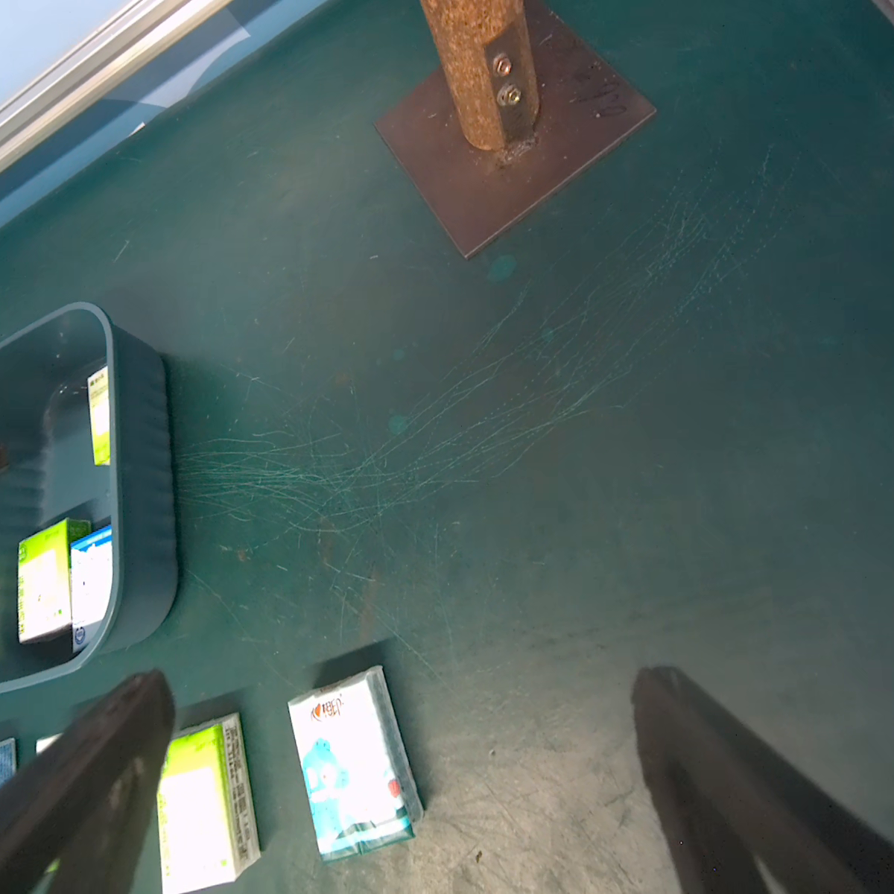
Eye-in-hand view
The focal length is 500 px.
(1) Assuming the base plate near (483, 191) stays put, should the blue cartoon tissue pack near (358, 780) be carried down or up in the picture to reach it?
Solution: up
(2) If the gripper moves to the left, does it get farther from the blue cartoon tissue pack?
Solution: no
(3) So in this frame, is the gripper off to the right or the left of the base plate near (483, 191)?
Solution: left
